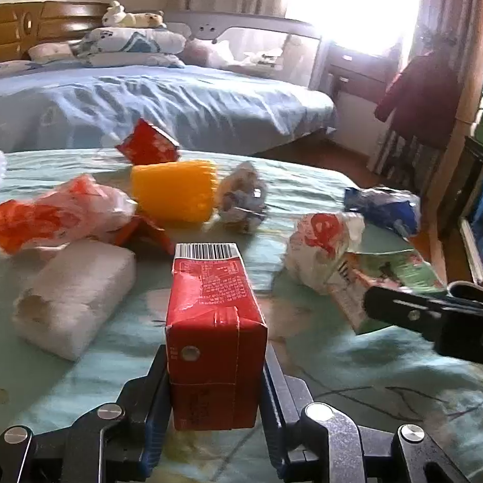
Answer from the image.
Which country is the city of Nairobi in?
Kenya
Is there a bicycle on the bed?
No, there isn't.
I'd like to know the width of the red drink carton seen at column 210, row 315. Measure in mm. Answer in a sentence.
The breadth of the red drink carton seen at column 210, row 315 is about 29 millimetres.
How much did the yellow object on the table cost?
The photo can't show what it cost.
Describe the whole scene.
A black gripper holds a red box with a barcode over a table with a pale green patterned cover. Crumpled plastic bags, a yellow object, a white block-like item and some colourful packets are spread around it. Behind the table is a bed with light blue bedding, near a bright window.
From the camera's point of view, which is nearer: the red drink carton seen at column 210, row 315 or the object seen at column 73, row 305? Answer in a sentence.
Of the red drink carton seen at column 210, row 315 and the object seen at column 73, row 305, the one in front from the camera's view is the red drink carton.
